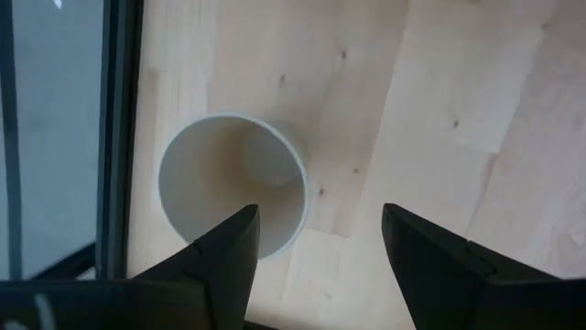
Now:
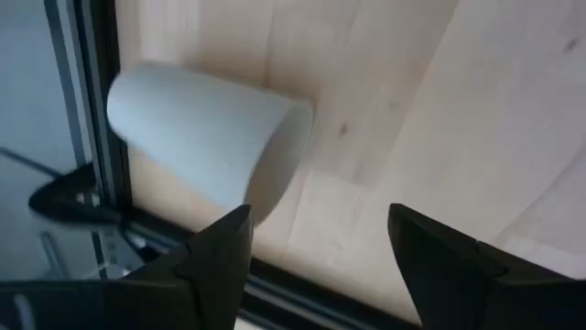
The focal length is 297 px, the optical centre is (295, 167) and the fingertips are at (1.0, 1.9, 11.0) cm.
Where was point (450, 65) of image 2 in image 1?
[389, 138]
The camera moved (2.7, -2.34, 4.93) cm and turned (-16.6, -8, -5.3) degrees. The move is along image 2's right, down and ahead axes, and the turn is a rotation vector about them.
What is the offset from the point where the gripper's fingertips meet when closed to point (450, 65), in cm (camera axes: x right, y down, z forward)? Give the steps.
In image 1: (389, 138)
Lens distortion: small, but the point shifts too little to triangulate reliably
Depth ≈ 15.7 cm
Right of the camera ≈ 8.3 cm
Down from the camera ≈ -5.5 cm
Offset = (right, down, depth) − fingertips = (8.3, -5.5, 15.7) − (1.0, 1.9, 11.0) = (7.3, -7.4, 4.7) cm
Between the fingers? no
